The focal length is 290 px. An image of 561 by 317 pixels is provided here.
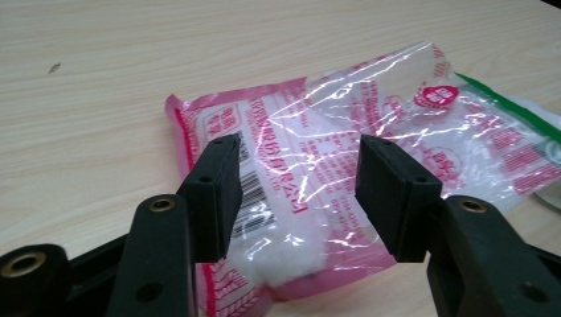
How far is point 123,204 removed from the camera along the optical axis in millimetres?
168

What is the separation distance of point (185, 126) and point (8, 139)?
0.12 m

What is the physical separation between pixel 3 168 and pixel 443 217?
23.6cm

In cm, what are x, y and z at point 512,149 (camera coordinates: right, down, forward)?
(12.4, -0.5, 15.2)

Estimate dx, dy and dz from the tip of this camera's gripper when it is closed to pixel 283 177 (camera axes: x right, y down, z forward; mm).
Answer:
(-8, 2, 34)

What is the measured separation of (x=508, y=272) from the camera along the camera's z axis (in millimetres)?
51

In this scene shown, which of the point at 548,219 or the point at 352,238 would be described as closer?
the point at 352,238

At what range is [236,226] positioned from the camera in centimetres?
13.5

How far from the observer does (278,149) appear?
15.4 centimetres

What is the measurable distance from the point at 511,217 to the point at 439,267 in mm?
165

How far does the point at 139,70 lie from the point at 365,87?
0.20 m

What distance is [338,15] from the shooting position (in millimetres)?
364

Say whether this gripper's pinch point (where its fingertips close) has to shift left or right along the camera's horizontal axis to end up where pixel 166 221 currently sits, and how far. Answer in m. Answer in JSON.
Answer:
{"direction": "left", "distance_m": 0.036}

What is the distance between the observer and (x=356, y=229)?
0.445 ft

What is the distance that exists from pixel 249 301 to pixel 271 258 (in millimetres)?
21

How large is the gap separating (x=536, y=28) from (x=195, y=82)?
47.3cm

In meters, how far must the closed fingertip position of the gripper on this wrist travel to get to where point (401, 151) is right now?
0.04

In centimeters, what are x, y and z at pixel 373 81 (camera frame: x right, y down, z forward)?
(5.7, -4.7, 17.4)

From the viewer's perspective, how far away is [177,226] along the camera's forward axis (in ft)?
0.21

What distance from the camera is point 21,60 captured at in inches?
9.60

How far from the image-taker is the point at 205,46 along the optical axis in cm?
28.6

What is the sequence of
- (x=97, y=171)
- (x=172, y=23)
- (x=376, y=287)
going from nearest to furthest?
(x=376, y=287), (x=97, y=171), (x=172, y=23)

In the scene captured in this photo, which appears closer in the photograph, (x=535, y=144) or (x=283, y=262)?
(x=283, y=262)

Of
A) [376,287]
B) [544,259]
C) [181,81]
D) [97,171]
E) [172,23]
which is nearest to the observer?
[544,259]

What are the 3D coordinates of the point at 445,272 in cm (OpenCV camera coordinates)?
(4.0, 2.7, 6.8)

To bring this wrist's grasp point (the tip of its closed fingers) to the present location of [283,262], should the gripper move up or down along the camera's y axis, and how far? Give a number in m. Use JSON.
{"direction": "down", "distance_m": 0.040}
